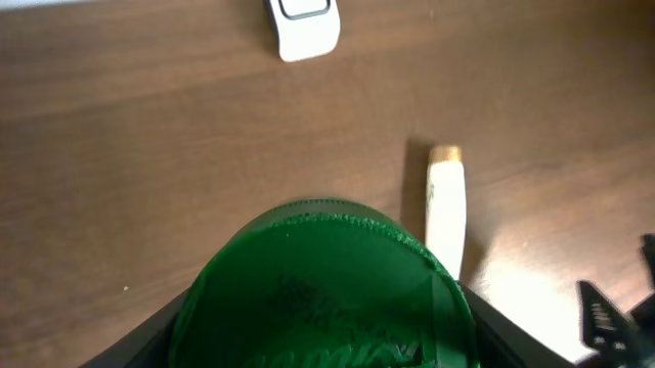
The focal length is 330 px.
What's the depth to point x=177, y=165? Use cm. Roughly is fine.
44
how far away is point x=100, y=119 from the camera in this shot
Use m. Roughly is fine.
0.43
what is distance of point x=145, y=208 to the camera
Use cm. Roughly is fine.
42
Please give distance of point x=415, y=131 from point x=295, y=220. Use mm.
490
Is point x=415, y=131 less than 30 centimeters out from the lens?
no
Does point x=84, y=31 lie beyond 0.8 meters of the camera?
no
